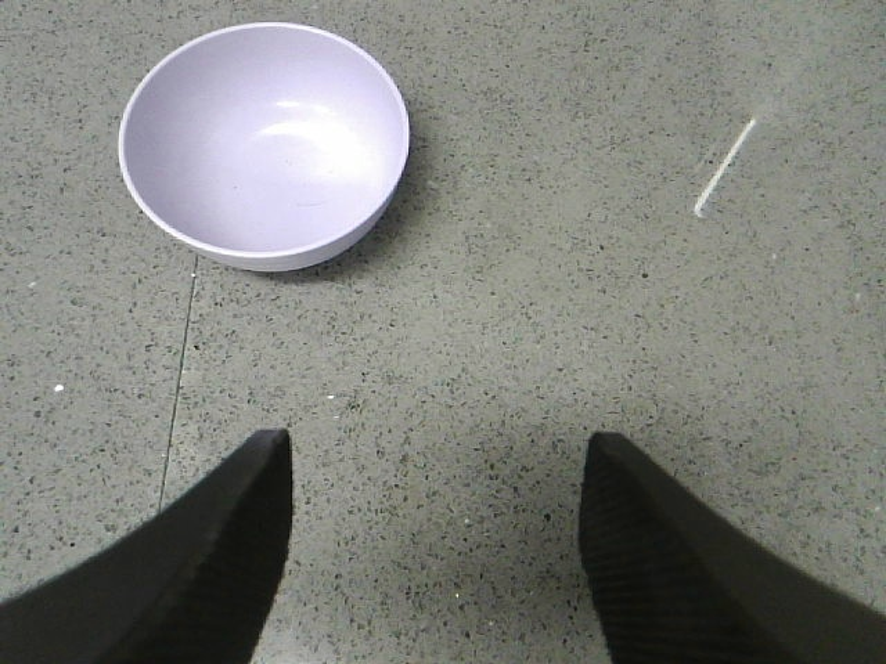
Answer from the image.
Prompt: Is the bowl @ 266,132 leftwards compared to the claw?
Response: Yes

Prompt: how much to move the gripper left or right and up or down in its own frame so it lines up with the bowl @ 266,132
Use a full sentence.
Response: The in-plane displacement from the gripper axis to the bowl @ 266,132 amounts to 91 mm to the left and 27 mm up.

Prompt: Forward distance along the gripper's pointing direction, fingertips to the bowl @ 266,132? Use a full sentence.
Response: Moving straight along its axis, the tool tip reaches the level of the bowl @ 266,132 after 282 mm.

